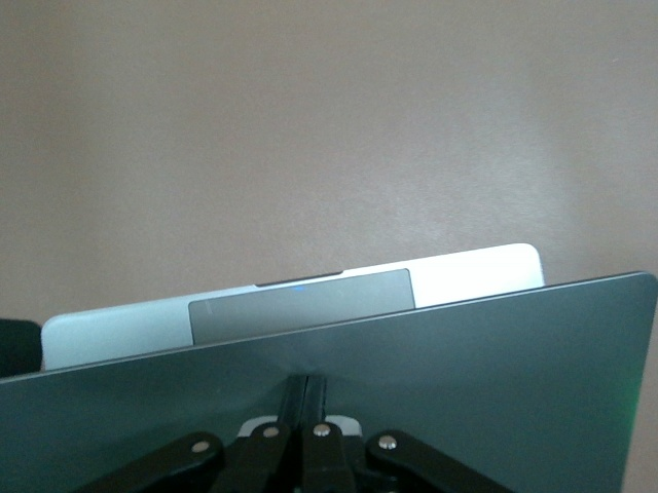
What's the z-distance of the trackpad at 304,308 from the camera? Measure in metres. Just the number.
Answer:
0.244
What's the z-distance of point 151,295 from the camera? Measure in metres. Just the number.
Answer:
0.242
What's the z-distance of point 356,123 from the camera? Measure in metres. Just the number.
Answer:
0.261
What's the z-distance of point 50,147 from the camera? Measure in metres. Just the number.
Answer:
0.247
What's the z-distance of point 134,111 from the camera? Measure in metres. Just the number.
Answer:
0.252
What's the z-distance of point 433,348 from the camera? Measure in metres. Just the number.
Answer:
0.160
